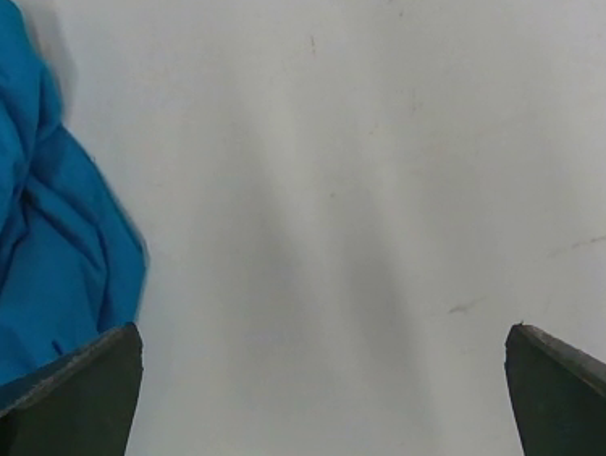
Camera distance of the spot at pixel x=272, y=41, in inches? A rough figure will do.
11
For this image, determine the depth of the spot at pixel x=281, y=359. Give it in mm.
259
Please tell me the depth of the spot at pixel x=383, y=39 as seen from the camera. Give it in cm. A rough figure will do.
27
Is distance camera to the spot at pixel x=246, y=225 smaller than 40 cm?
Yes
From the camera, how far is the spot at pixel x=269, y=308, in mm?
262
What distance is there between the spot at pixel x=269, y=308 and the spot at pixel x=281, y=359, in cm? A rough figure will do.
2
